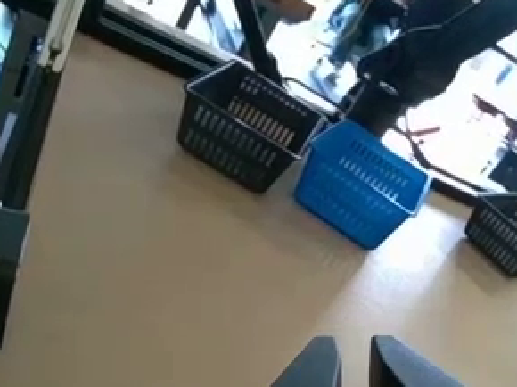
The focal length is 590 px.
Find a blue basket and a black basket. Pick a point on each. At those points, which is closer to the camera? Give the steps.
Blue basket: at (361, 189), depth ≈ 50.6 cm
Black basket: at (516, 234), depth ≈ 68.5 cm
Comparison: 50.6 < 68.5
Closer to the camera: blue basket
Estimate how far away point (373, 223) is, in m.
0.517
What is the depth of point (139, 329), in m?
0.307
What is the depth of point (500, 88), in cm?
425.5
